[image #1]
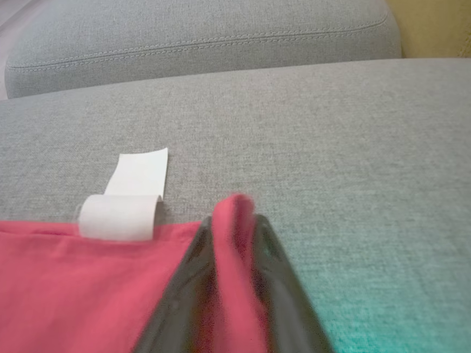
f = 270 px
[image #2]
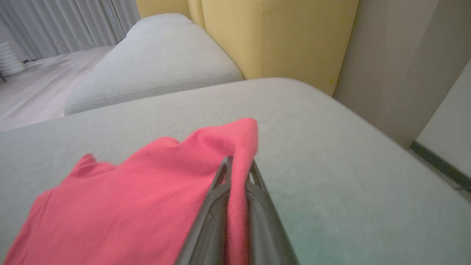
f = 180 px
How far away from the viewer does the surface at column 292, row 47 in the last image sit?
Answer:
495 mm.
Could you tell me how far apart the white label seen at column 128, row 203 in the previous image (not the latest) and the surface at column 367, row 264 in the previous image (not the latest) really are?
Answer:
91 mm.
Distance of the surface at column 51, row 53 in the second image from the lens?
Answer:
2728 mm.
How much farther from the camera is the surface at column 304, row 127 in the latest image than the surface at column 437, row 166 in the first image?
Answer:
136 mm.
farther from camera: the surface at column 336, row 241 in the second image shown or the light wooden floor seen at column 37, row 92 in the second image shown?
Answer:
The light wooden floor seen at column 37, row 92 in the second image shown.
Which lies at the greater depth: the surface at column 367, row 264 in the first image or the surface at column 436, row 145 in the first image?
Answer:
The surface at column 436, row 145 in the first image.
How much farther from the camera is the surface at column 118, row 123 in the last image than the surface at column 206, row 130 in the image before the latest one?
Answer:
140 mm.
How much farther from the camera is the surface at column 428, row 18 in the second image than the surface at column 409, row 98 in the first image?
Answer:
184 mm.
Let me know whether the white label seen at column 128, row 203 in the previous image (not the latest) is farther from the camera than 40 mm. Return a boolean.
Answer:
True
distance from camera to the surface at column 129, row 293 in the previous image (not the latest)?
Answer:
84 mm.
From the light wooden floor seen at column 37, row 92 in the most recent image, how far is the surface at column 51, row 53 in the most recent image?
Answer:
1888 mm.
